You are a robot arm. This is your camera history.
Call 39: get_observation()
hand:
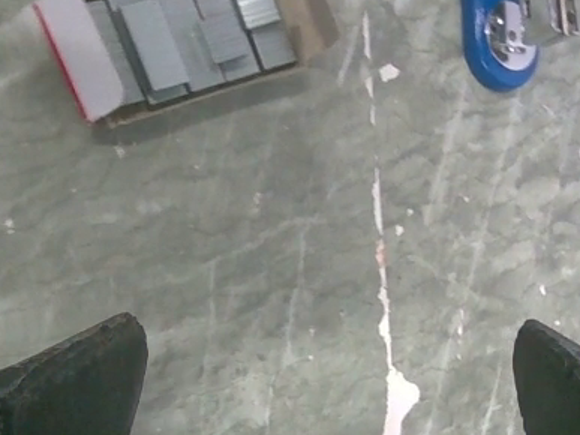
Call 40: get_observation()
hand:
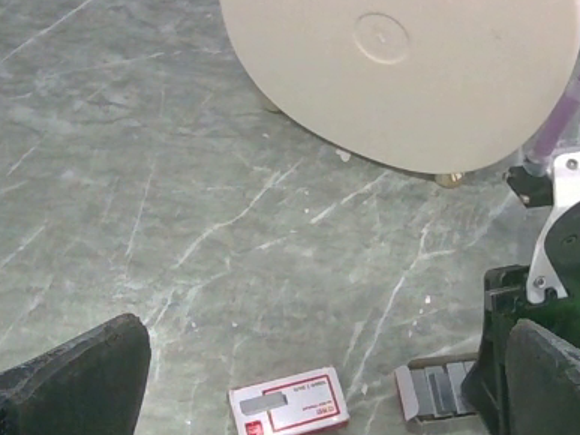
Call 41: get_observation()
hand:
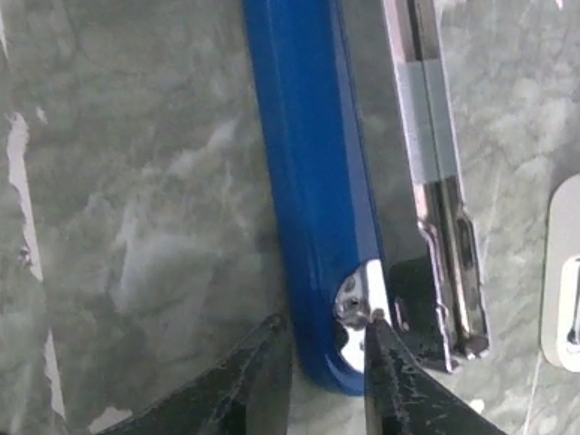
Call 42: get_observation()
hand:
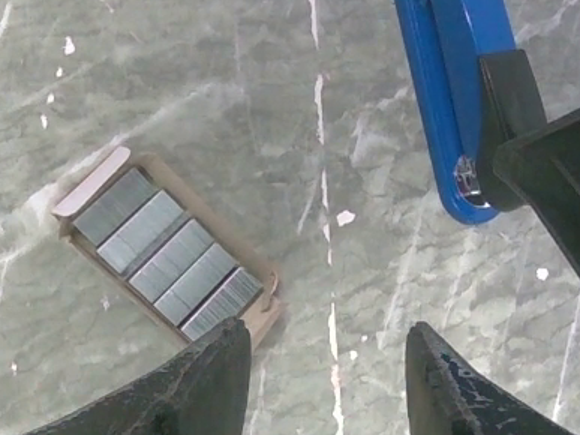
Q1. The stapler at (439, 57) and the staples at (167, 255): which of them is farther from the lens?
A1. the stapler

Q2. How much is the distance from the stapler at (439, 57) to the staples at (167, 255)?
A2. Looks like 0.150m.

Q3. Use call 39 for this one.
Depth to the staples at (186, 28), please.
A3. Its depth is about 0.210m.

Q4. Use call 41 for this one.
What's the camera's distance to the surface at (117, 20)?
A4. That's 0.132m.

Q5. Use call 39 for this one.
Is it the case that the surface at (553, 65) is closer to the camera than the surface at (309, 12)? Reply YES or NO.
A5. NO

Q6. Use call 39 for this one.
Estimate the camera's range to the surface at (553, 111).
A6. Roughly 0.286m.

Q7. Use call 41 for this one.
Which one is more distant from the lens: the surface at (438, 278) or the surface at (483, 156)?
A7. The surface at (483, 156) sits farther back.

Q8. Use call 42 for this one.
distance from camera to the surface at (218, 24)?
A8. I'd say 0.277m.

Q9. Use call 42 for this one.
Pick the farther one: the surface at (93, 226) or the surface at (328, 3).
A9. The surface at (328, 3) is the more distant one.

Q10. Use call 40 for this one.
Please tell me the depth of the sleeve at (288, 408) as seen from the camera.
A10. About 0.392m.

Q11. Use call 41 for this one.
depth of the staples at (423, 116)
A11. 0.131m, roughly.

